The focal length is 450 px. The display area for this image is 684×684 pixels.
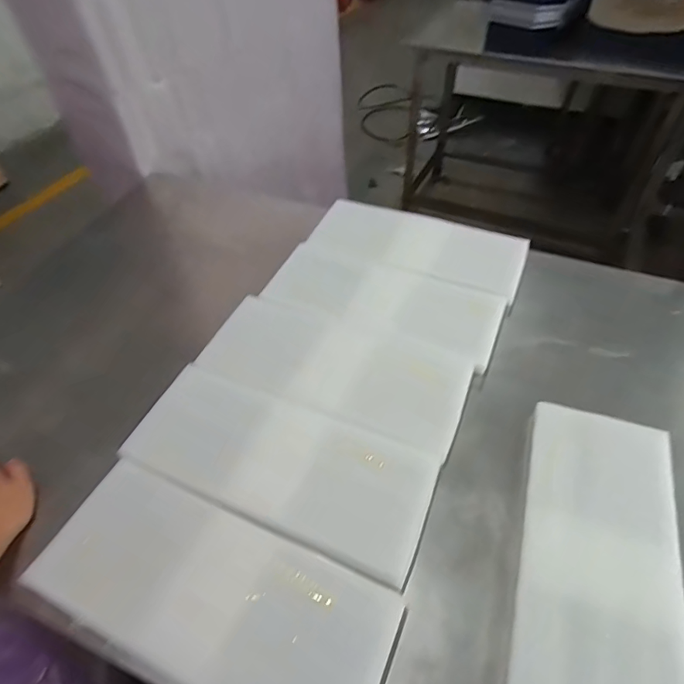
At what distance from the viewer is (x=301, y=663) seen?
44.8cm

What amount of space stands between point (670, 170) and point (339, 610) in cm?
202.2

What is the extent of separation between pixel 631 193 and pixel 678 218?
197mm

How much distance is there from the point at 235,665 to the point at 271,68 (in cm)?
125.4

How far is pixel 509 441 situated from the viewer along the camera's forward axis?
2.024 feet

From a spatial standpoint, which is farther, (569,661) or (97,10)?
(97,10)

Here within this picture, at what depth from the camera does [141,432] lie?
598 mm

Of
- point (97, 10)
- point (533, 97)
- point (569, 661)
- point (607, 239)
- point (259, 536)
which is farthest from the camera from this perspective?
point (533, 97)

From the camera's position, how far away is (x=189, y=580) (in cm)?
50.6

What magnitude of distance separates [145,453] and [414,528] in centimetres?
34.8

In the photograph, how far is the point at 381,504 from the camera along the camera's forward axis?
0.548 metres

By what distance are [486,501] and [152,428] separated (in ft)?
1.427

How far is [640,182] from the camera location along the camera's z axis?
5.908ft

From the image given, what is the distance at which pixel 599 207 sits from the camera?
226.2cm

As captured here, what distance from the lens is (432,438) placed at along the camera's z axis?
1.958ft

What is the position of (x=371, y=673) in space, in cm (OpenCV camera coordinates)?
(2.9, 31.9, 43.7)

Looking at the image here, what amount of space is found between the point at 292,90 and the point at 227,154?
260 mm

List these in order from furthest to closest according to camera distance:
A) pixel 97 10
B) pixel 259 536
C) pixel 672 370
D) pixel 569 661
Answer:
pixel 97 10 → pixel 672 370 → pixel 259 536 → pixel 569 661

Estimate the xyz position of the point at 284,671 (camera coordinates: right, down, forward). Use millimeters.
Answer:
(-56, 322, 445)

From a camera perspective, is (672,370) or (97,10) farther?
(97,10)

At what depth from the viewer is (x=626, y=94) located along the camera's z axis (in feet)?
6.582

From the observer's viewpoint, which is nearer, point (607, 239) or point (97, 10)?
point (97, 10)

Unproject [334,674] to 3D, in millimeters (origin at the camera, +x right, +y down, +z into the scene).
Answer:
(-7, 321, 440)
